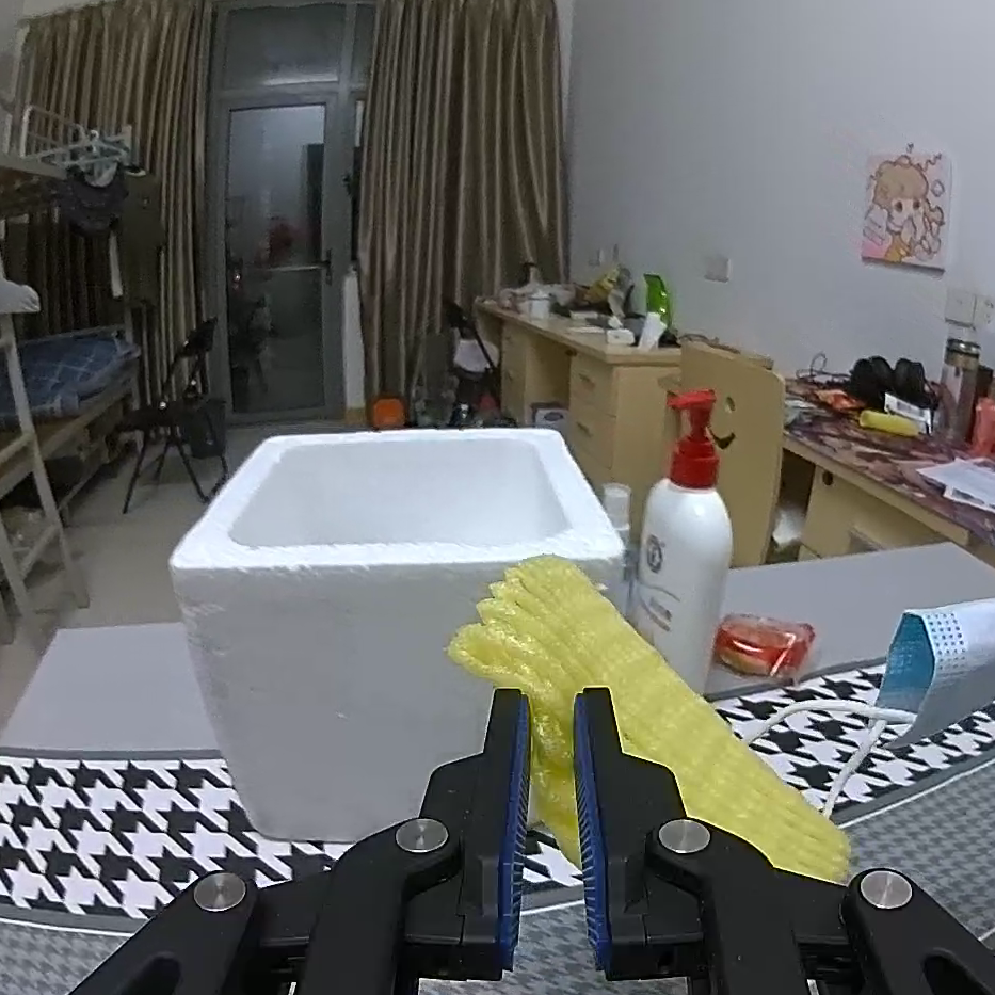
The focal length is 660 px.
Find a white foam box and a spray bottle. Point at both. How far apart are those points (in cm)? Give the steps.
White foam box: pixel (327, 582), depth ≈ 23.0 cm
Spray bottle: pixel (689, 529), depth ≈ 35.6 cm
Difference across the image ≈ 15.9 cm
Depth difference = 35.6 - 23.0 = 12.6 cm
Straight-line distance = √(difference across the image² + depth difference²) = √(15.9² + 12.6²) = 20.3 cm
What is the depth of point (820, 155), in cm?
156.0
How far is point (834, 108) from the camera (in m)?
1.451
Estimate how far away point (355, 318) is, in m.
3.468
